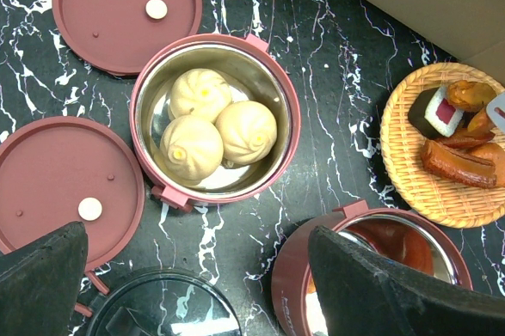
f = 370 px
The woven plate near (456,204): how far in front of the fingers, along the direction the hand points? Around 6.0 inches to go.
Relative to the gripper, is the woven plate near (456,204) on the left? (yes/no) no
